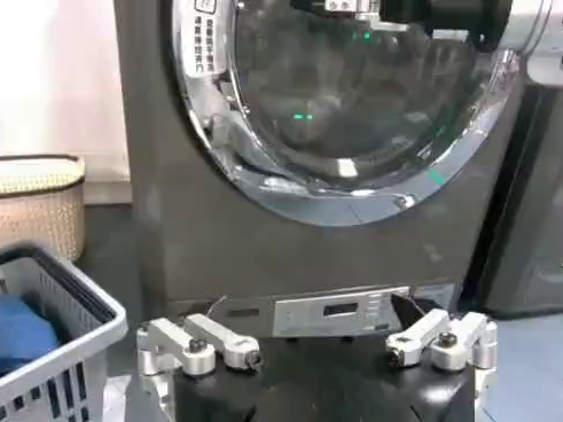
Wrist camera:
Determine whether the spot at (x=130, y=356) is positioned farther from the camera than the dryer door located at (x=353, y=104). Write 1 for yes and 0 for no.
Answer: 1
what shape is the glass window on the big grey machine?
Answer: it's round.
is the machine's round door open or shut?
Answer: it's shut
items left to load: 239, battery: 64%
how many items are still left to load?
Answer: 239 items
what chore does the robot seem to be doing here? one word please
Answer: laundry
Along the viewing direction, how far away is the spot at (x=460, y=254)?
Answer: About 81.3 centimeters.
